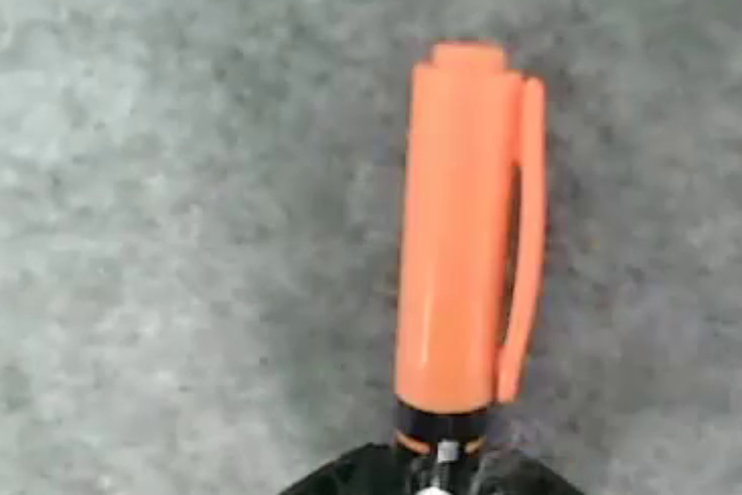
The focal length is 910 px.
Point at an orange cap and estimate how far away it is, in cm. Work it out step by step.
Location: (477, 110)
Opposite edges: (462, 410), (485, 46)
Apparent span = √((485 - 462)² + (410 - 46)²) = 365 px
Actual span ≈ 4.1 cm
Distance = focal length × actual span / apparent span = 910 × 4.1 / 365 = 10.2 cm
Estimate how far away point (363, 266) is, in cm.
11.7
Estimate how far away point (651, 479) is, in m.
0.12
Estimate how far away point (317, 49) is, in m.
0.11
